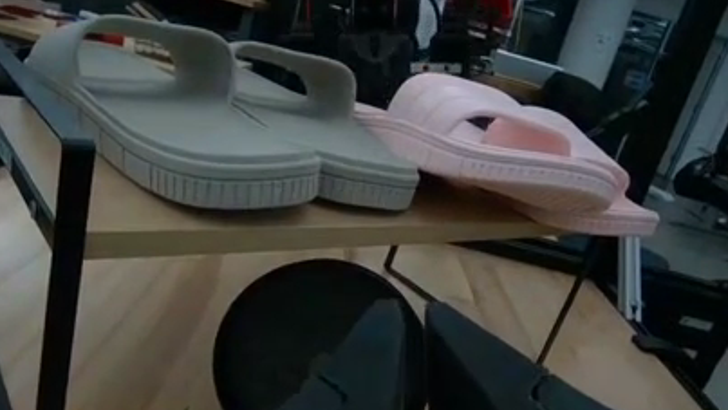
1. The point at <420, 295> or the point at <613, 246>: which one is nearer the camera?
(A) the point at <420, 295>
(B) the point at <613, 246>
(A) the point at <420, 295>
2. Quick sanity check: the point at <559, 9> more than 9.9 meters out from the camera?
(A) Yes
(B) No
(B) No
3. Checking: how far is the point at <510, 156> from my camera right now?
(A) 0.309 meters
(B) 0.488 meters
(A) 0.309 meters
